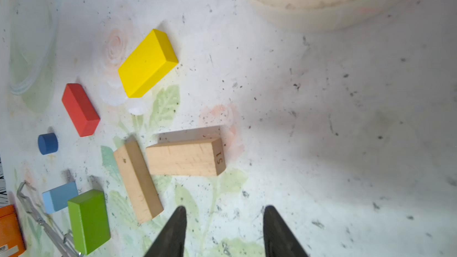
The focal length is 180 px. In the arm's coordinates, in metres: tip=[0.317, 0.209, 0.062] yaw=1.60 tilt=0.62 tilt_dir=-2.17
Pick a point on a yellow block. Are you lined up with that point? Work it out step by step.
Yellow block: at (148, 63)
Going straight down, the gripper lands at: (257, 176)
Gap right in the image ≈ -0.094 m
Gap up in the image ≈ 0.081 m
Image right, in the arm's axes = (cos(yaw), sin(yaw)) = (cos(1.60), sin(1.60)) = (-0.029, 1.000)
Image up, in the arm's axes = (-sin(yaw), cos(yaw)) = (-1.000, -0.029)
Move = gap right · image right + gap up · image up = -0.094 · (-0.029, 1.000) + 0.081 · (-1.000, -0.029) = (-0.078, -0.096) m
Target = tip + move = (0.317, 0.209) + (-0.078, -0.096) = (0.239, 0.113) m
Length of the move = √((-0.078)² + (-0.096)²) = 0.124 m
Lined up (within 0.02 m)? 0.124 ≥ 0.02, so no
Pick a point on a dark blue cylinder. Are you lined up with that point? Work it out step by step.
Dark blue cylinder: at (47, 143)
Going straight down, the gripper lands at: (257, 176)
Gap right in the image ≈ -0.332 m
Gap up in the image ≈ -0.016 m (measured parallel to the ground, though from here the point appears above the landing spot)
Image right, in the arm's axes = (cos(yaw), sin(yaw)) = (cos(1.60), sin(1.60)) = (-0.029, 1.000)
Image up, in the arm's axes = (-sin(yaw), cos(yaw)) = (-1.000, -0.029)
Move = gap right · image right + gap up · image up = -0.332 · (-0.029, 1.000) + (-0.016) · (-1.000, -0.029) = (0.026, -0.332) m
Target = tip + move = (0.317, 0.209) + (0.026, -0.332) = (0.343, -0.123) m
Length of the move = √(0.026² + (-0.332)²) = 0.333 m
Lined up (within 0.02 m)? 0.333 ≥ 0.02, so no
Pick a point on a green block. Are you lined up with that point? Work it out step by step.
Green block: at (88, 221)
Going straight down, the gripper lands at: (257, 176)
Gap right in the image ≈ -0.204 m
Gap up in the image ≈ -0.089 m
Image right, in the arm's axes = (cos(yaw), sin(yaw)) = (cos(1.60), sin(1.60)) = (-0.029, 1.000)
Image up, in the arm's axes = (-sin(yaw), cos(yaw)) = (-1.000, -0.029)
Move = gap right · image right + gap up · image up = -0.204 · (-0.029, 1.000) + (-0.089) · (-1.000, -0.029) = (0.095, -0.201) m
Target = tip + move = (0.317, 0.209) + (0.095, -0.201) = (0.412, 0.008) m
Length of the move = √(0.095² + (-0.201)²) = 0.222 m
Lined up (within 0.02 m)? 0.222 ≥ 0.02, so no
